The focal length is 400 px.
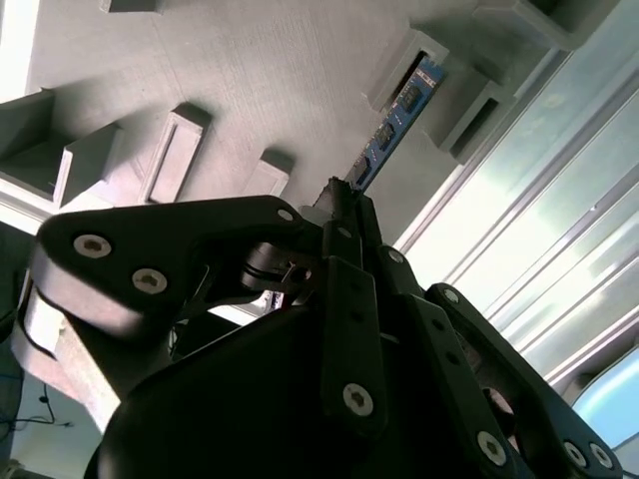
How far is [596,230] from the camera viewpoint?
0.743 ft

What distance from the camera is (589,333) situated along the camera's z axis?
266 mm

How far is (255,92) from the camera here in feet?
0.622

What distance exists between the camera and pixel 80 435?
1.615 m

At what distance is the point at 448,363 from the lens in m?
0.083

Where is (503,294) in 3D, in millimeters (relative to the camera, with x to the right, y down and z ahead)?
(119, 38, 253)

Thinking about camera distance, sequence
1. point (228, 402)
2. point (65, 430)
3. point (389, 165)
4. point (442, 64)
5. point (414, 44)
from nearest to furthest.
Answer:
point (228, 402) → point (414, 44) → point (442, 64) → point (389, 165) → point (65, 430)

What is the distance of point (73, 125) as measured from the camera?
203 mm

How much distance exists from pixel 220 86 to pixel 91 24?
0.062 meters

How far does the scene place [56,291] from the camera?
0.071 m

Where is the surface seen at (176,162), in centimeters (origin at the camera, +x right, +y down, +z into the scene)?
(-7.2, -3.8, 20.0)

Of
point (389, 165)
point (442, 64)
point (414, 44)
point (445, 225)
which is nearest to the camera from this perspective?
point (414, 44)

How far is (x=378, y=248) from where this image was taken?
0.428 feet

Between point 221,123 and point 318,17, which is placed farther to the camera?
point 221,123

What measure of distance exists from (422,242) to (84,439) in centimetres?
192.9

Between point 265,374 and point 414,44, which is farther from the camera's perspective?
point 414,44

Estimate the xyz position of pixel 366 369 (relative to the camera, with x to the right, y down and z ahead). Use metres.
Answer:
(0.009, 0.025, 0.074)

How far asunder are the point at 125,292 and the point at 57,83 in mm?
177

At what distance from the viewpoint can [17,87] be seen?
19.9 centimetres

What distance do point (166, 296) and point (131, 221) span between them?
0.023m

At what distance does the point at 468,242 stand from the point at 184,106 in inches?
6.86

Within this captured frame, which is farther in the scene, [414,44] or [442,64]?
[442,64]

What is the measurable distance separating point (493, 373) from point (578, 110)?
0.156 metres
